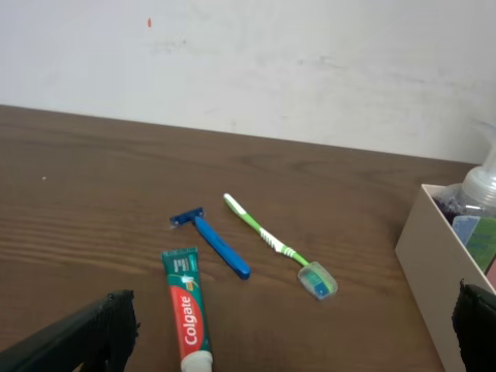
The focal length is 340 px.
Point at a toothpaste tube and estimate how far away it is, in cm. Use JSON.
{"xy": [179, 259], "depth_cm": 31.9}
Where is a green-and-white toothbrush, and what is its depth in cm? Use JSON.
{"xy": [319, 283], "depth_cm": 31.6}
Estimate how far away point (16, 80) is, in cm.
55.9
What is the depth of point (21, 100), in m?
0.577
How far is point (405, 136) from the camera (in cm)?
62.7
